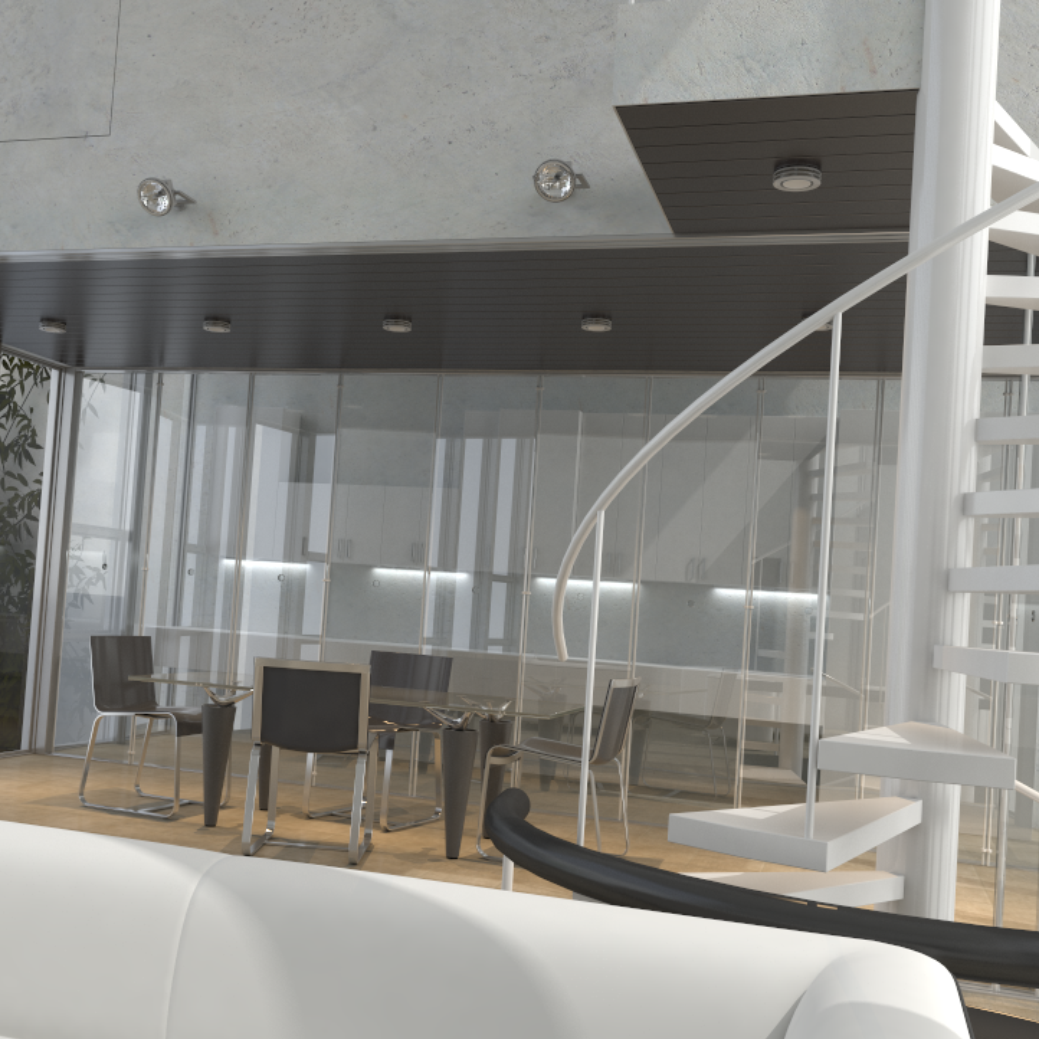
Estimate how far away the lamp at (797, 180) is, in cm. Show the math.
Endpoints: (772, 178), (821, 178)
Actual span ≈ 15.8 cm
Span in the image = 821 − 772 = 49 px
Focal length ≈ 1280 px
Distance from the camera = focal length × actual span / span in the image = 1280 × 15.8 / 49 = 412.7 cm
